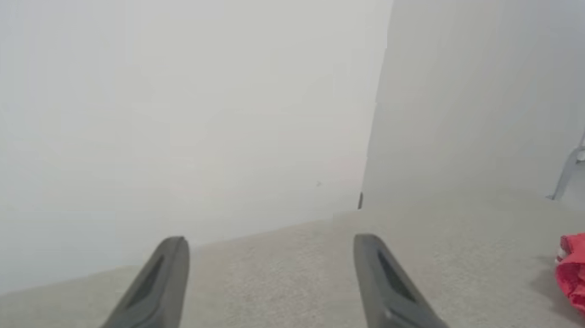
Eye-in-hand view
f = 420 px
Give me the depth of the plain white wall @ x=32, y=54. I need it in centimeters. 42.3cm
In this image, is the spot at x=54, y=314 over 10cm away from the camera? Yep
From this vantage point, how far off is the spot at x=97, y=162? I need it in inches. 19.3in
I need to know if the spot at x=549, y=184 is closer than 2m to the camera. Yep
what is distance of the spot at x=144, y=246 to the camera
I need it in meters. 0.556m
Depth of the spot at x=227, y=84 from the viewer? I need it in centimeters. 56.1cm
